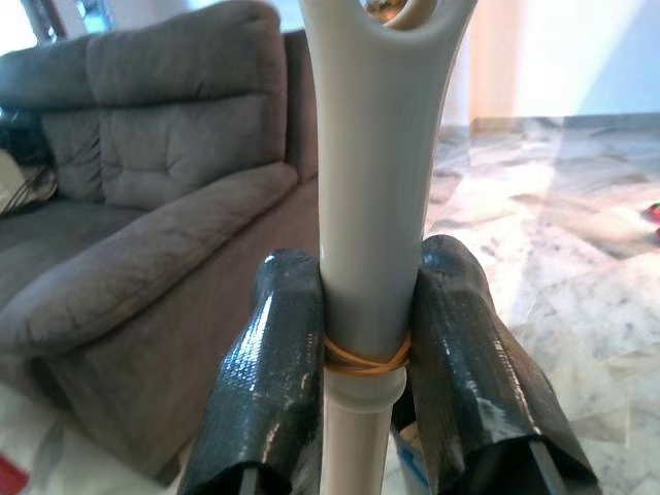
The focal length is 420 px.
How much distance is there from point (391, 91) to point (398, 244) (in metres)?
0.027

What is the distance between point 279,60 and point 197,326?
65.4 centimetres

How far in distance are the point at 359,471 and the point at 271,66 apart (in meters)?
1.023

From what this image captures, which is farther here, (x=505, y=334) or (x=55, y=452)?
(x=55, y=452)

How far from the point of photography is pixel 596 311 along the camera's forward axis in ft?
3.892

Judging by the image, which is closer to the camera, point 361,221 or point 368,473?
point 361,221

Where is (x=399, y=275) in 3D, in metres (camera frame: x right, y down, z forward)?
(0.013, 0.006, 0.080)

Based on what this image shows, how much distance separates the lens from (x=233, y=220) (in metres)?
0.896

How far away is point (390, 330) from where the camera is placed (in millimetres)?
86

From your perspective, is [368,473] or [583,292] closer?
[368,473]

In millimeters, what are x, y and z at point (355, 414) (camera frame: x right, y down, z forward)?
(5, 40, 100)

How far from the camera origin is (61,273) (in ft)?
2.557

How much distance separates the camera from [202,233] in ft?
2.777

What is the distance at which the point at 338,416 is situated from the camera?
10.4cm

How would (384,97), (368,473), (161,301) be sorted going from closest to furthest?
(384,97)
(368,473)
(161,301)

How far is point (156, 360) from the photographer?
0.811 metres

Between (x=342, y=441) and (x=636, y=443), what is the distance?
1.030 m

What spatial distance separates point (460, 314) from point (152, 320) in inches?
32.13

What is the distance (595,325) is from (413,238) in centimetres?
129.8

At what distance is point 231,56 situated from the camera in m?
0.982

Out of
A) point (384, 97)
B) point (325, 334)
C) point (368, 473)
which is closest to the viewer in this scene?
point (384, 97)

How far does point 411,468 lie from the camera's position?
664 millimetres

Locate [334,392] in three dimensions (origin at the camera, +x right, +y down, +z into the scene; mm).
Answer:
(0, 32, 93)
